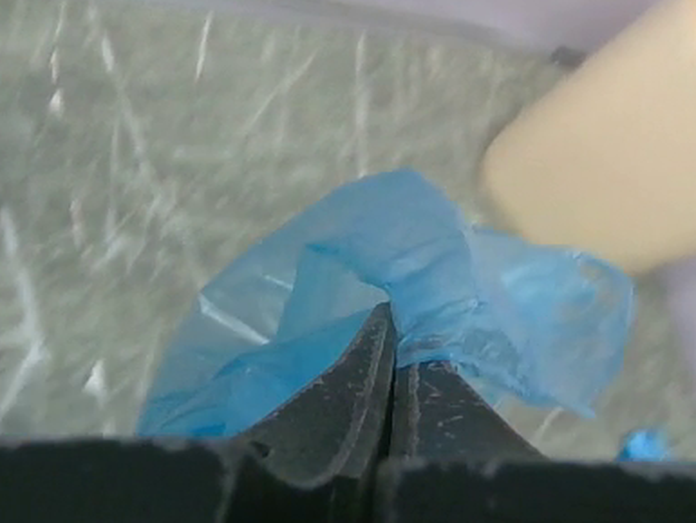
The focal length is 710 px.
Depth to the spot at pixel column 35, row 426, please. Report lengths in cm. I'd say 44.2 cm.
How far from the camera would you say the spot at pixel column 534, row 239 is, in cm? Roughly 67.0 cm.
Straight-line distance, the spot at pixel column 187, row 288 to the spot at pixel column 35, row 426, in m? About 0.128 m, straight-line.
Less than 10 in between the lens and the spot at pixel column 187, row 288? No.
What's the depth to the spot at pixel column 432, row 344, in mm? Roughly 116 mm from the viewpoint.
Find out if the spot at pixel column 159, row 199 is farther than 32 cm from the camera Yes.
